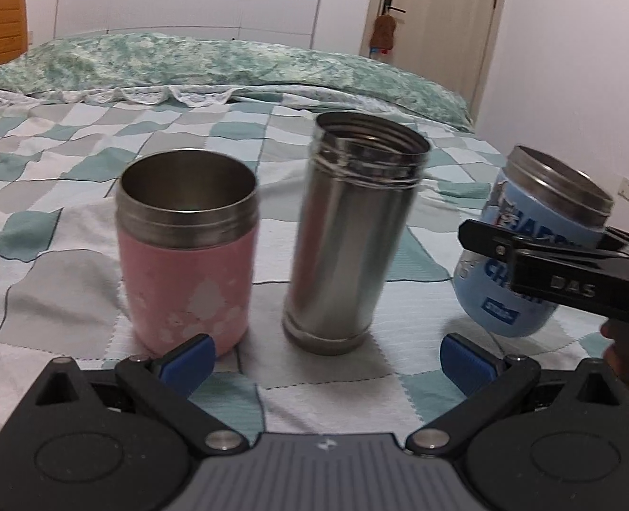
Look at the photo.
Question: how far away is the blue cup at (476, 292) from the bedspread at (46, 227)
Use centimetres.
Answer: 36.1 centimetres.

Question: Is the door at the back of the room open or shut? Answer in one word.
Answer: Shut

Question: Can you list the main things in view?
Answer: Three lidless containers, two grippers, a bed with checked bedding, a door

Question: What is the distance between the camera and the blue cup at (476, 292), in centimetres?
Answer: 21.1 centimetres.

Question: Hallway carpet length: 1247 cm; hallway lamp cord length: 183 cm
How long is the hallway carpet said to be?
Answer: 1247 cm

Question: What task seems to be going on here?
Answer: Grippers seem to be handling or arranging metal-rimmed containers on a bed.

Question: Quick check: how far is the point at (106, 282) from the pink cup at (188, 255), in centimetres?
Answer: 12.9 centimetres.

